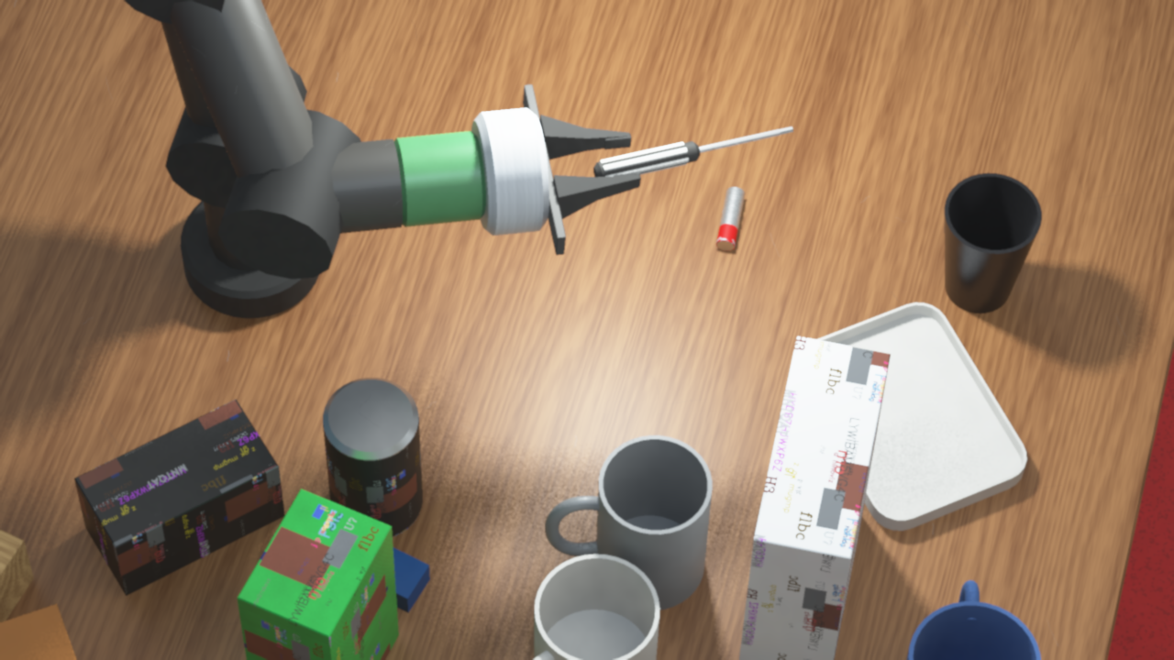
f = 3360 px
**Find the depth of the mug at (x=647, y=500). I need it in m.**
2.38

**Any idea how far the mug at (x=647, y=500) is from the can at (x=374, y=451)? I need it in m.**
0.21

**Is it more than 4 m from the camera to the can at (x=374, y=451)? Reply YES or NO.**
NO

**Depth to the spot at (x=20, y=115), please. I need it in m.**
2.58

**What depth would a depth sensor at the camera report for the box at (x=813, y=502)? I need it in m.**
2.16

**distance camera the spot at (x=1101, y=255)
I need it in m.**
2.53

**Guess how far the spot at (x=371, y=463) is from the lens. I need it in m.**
2.29

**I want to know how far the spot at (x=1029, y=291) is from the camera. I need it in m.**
2.51

